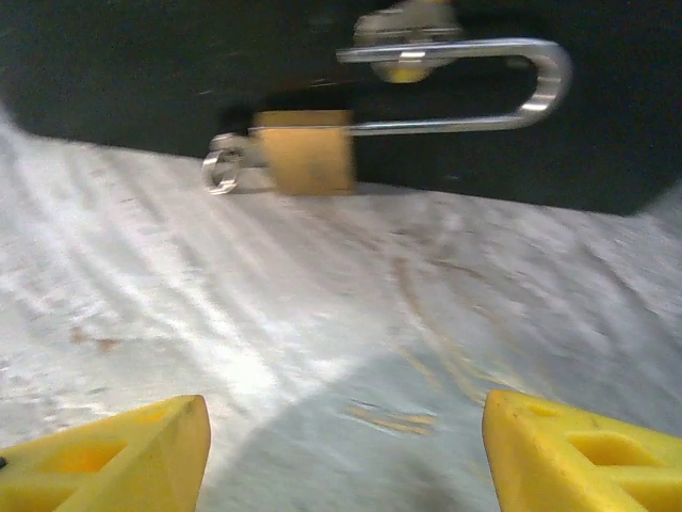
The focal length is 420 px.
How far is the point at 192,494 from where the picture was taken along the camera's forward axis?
0.280ft

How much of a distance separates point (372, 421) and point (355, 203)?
72 millimetres

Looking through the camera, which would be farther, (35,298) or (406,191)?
(406,191)

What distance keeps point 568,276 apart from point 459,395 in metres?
0.063

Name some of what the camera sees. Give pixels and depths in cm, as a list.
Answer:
- key [224, 171]: 13.4 cm
- padlock [307, 149]: 12.0 cm

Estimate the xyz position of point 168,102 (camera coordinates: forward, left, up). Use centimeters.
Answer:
(12.0, 5.0, 4.4)

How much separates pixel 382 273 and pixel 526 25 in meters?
0.077

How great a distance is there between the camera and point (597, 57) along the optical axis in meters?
0.103

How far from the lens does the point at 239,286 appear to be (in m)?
0.123

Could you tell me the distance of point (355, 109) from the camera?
0.385 ft

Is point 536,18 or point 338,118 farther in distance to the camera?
point 338,118

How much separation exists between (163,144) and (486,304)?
11.7 centimetres

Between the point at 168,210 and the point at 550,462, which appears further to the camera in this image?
the point at 168,210

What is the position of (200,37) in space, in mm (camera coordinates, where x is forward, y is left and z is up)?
(102, 35, 54)

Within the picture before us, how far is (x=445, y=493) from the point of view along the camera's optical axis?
10.5 centimetres

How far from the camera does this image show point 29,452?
0.220 ft

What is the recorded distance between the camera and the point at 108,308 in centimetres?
11.2

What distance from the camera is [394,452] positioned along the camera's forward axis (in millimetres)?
107
